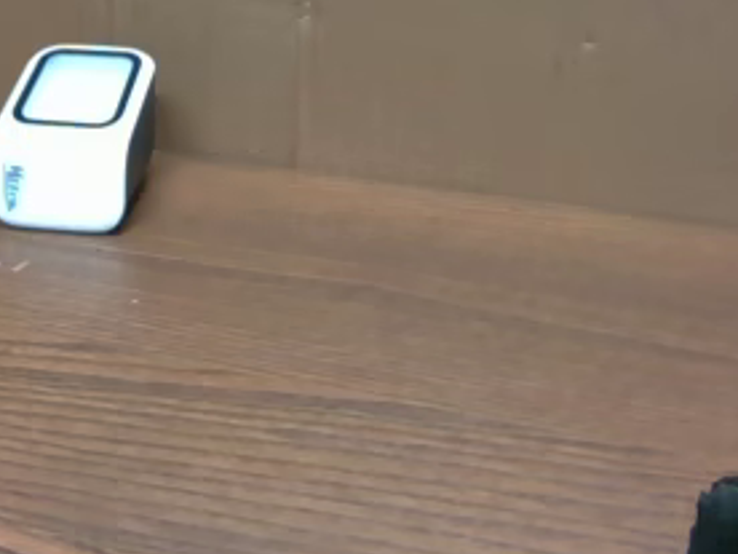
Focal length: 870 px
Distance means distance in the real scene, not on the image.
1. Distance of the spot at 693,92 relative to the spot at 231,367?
35.2 cm.
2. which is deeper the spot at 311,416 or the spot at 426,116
The spot at 426,116.
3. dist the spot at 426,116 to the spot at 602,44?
12.6 cm.
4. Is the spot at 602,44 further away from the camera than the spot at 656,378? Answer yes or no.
Yes.
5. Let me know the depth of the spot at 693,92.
57.3 cm.
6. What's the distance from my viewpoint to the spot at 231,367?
42.8 cm.
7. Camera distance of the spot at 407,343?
45.9 cm.
